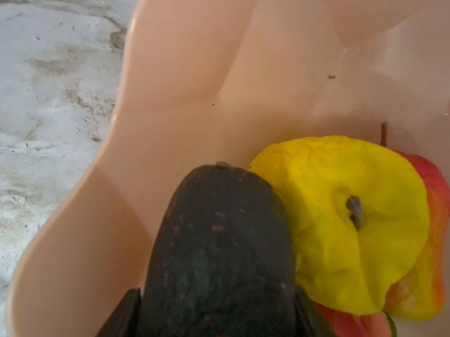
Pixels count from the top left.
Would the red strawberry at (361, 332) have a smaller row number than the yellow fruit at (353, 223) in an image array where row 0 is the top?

no

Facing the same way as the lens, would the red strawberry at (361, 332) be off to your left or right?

right

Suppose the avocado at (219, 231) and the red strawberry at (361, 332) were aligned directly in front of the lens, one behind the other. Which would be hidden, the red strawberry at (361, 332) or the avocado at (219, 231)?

the red strawberry

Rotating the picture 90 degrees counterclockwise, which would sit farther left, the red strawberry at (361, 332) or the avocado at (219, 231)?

the avocado

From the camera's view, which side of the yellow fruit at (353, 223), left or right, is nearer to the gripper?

left

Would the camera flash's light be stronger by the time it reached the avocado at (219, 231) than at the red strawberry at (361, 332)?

yes

